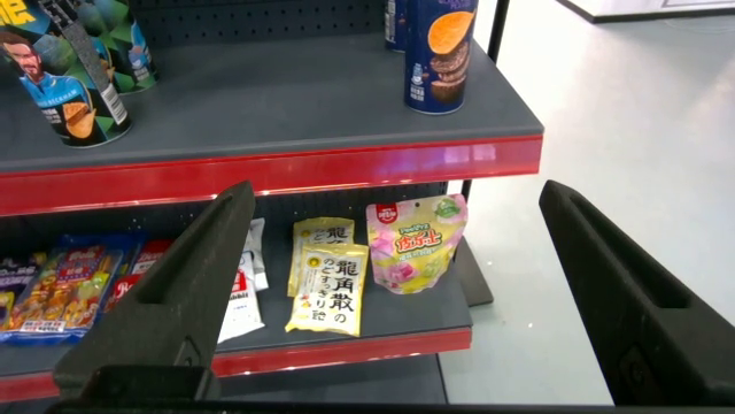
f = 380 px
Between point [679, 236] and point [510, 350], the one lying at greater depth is point [679, 236].
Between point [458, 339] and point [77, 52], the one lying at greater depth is point [458, 339].
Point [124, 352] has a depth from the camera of 7.0 cm.
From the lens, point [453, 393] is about 111.2 cm away.
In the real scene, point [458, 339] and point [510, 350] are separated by 64.2 cm, point to point.
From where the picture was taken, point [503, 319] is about 128.0 cm away.
